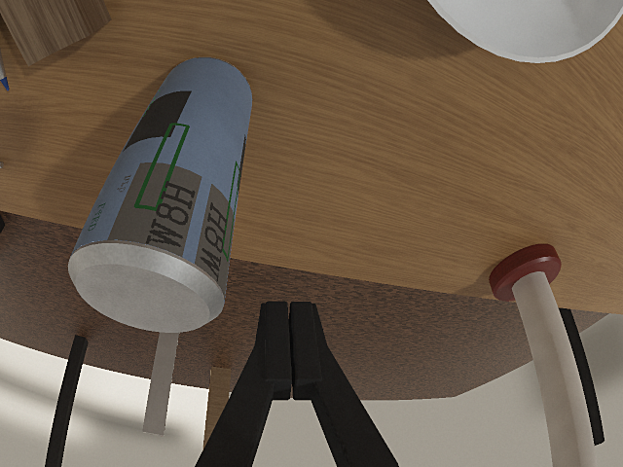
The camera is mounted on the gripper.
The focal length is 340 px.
The TCP must translate sideways to align with the can, by 37 millimetres left.
In the left-right direction, the spot at pixel (198, 25) is displaced from the claw by 46 millimetres left.
The lateral correction needed for the spot at pixel (342, 166) is to the right.
I can touch the spot at pixel (426, 4) with my fingertips by moving 73 millimetres right, 137 millimetres up and 67 millimetres forward.
